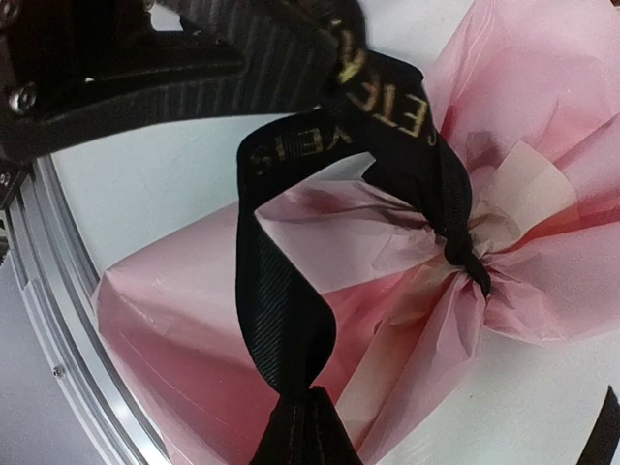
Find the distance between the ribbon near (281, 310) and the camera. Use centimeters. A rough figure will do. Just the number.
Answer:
8
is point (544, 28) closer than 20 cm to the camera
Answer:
yes
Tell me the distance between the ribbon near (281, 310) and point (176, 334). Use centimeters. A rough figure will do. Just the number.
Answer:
7
